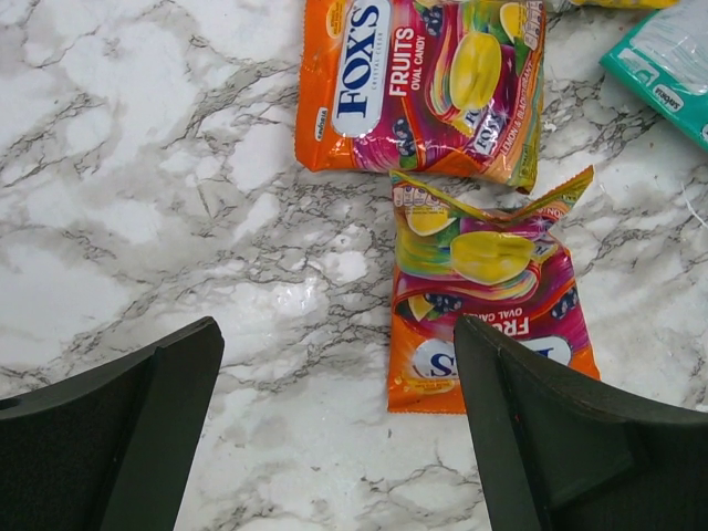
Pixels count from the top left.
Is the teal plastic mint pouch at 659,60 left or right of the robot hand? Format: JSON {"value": "right"}
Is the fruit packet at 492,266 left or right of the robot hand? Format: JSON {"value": "right"}
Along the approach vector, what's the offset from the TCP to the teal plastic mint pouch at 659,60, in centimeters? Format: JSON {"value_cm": 19.8}
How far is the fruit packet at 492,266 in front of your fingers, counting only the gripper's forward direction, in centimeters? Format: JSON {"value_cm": 7.3}
